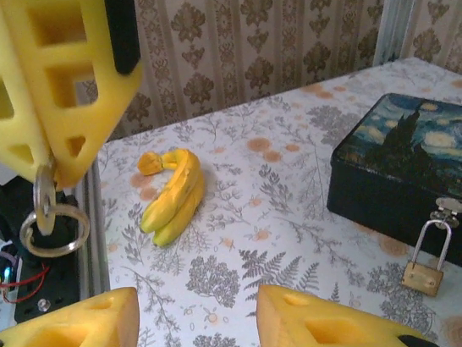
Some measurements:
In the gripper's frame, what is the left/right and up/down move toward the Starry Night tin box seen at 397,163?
right 21.7 centimetres, then down 6.3 centimetres

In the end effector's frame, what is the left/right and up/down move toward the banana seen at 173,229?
left 2.5 centimetres, then down 16.3 centimetres

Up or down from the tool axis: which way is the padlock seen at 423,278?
down

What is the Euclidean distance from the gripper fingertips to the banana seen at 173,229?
32.3 centimetres

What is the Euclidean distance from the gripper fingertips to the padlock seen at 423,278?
32.2 centimetres

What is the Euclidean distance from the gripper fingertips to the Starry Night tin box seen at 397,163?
33.7 centimetres

